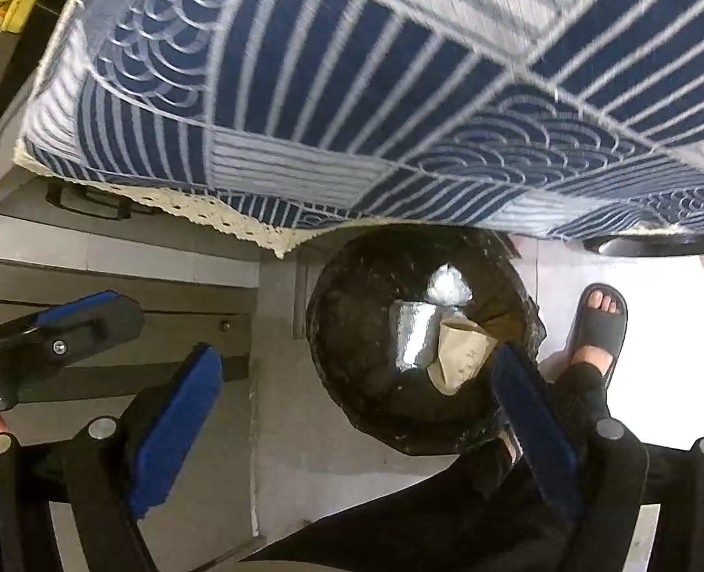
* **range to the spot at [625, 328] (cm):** 71.9
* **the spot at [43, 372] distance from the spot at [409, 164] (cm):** 16.4
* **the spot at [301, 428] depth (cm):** 109.6
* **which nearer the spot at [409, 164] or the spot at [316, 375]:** spot at [409, 164]
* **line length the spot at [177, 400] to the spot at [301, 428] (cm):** 107.9
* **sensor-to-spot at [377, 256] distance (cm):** 46.3
